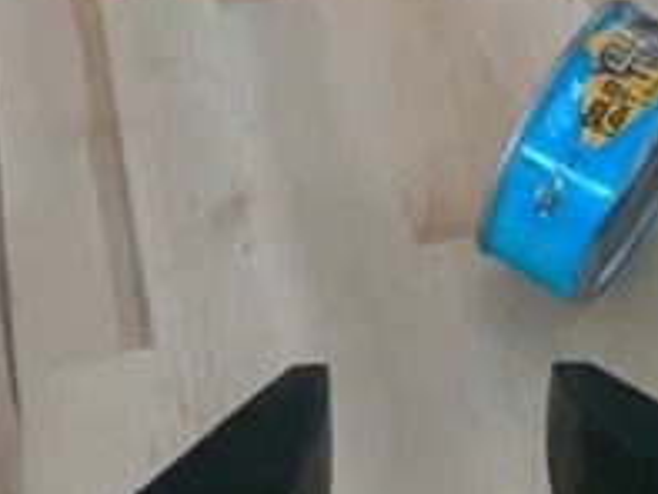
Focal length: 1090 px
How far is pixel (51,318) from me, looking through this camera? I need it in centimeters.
34.7
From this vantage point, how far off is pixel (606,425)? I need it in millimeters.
90
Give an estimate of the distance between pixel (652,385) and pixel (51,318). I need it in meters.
0.187
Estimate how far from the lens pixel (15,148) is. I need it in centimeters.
38.3
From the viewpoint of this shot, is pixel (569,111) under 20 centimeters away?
no
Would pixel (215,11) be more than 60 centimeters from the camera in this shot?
no
